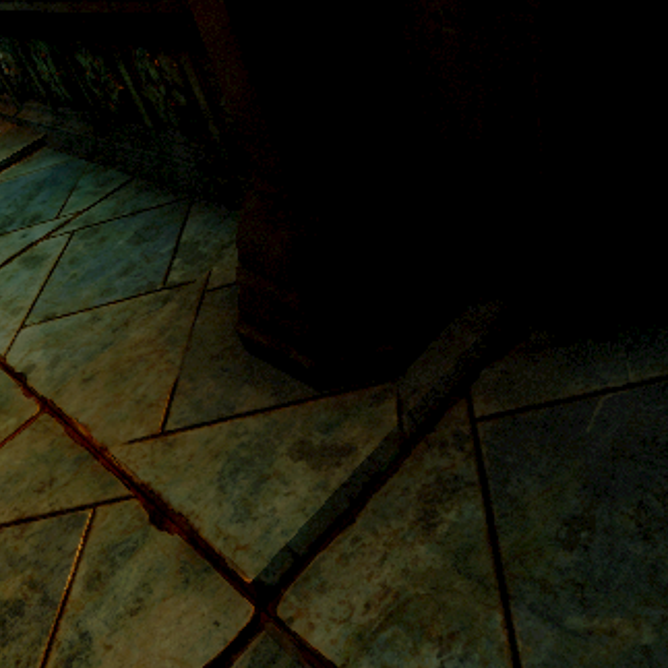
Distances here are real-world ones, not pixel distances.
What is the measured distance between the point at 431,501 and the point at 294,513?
258mm

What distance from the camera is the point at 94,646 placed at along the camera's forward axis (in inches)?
47.4

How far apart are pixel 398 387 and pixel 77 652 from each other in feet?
2.62

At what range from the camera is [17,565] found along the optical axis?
1387 mm

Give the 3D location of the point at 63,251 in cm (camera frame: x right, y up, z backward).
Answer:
(-99, 30, -239)

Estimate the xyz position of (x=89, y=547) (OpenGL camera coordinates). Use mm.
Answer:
(-512, -448, -1373)

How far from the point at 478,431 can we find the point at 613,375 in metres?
0.29

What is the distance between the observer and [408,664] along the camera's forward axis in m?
1.04

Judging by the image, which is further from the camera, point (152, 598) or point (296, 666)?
point (152, 598)

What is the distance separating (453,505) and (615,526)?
0.89ft

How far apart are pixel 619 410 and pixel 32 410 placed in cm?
144

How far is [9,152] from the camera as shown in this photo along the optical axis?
3.24 m

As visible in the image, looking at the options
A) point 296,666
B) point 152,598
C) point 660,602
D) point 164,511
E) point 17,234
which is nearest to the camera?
point 660,602

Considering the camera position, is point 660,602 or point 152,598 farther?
point 152,598

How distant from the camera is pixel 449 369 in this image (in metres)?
1.42

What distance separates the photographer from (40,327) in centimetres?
205

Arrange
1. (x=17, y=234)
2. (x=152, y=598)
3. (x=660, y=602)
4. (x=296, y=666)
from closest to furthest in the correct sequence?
1. (x=660, y=602)
2. (x=296, y=666)
3. (x=152, y=598)
4. (x=17, y=234)

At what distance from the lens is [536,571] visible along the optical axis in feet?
3.59

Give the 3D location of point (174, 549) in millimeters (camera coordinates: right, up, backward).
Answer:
(-319, -432, -1314)

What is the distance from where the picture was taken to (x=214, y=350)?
1673 mm

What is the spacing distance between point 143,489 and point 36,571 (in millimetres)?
270

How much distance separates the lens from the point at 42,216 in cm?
267

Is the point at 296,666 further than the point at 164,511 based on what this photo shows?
No
